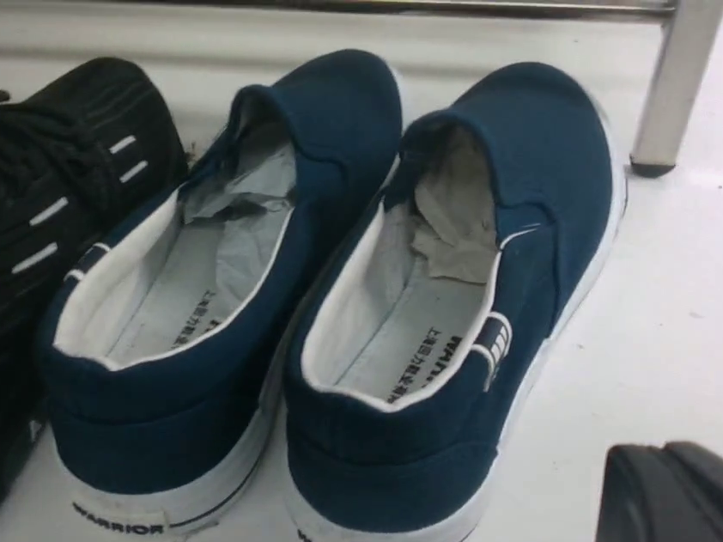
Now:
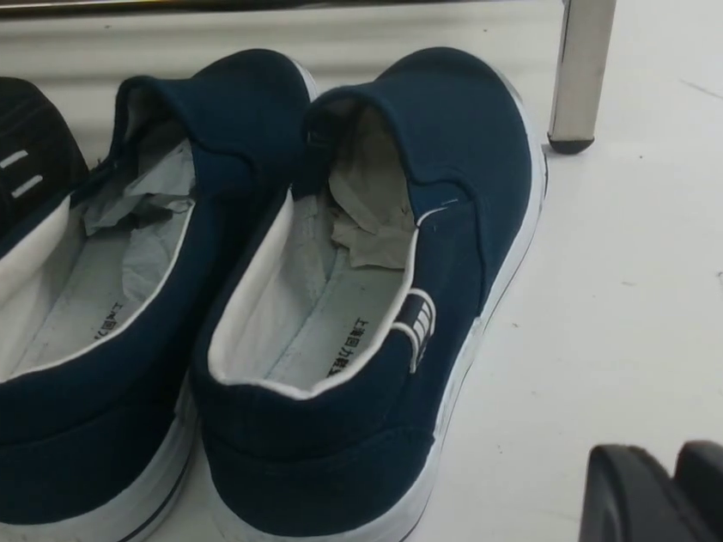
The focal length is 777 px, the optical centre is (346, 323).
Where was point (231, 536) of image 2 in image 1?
[302, 523]
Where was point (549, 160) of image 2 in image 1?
[629, 184]
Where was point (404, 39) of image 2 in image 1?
[493, 43]
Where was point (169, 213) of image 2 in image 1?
[263, 210]
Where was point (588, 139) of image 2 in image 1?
[670, 164]
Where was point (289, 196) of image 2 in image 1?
[381, 208]
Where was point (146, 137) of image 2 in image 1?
[248, 136]
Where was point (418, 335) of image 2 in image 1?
[494, 357]
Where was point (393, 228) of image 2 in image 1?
[473, 243]
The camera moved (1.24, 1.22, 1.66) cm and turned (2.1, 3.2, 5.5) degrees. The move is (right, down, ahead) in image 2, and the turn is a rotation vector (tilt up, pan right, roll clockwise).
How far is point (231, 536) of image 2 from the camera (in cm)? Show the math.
Same point in image 1: (302, 523)
Lens distortion: small
With the camera's turn undone = (302, 523) rotated by (-2.1, -3.2, -5.5) degrees = (279, 560)
Disparity in x = 279 − 231 = 48 px
Pixels from centre = 279 − 346 = -67 px
Depth = (focal length × move right − pixels from centre × move ahead) ÷ disparity = (777 × 1.24 − (-67) × 1.66) ÷ 48 = (963.48 − (-111.22)) ÷ 48 = 1074.7 ÷ 48 = 22.4 cm
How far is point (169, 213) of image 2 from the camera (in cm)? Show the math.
Same point in image 1: (263, 210)
Lens distortion: small
With the camera's turn undone = (263, 210) rotated by (-2.1, -3.2, -5.5) degrees = (210, 249)
Disparity in x = 210 − 169 = 41 px
Pixels from centre = 210 − 346 = -136 px
Depth = (focal length × move right − pixels from centre × move ahead) ÷ disparity = (777 × 1.24 − (-136) × 1.66) ÷ 41 = (963.48 − (-225.76)) ÷ 41 = 1189.24 ÷ 41 = 29.0 cm
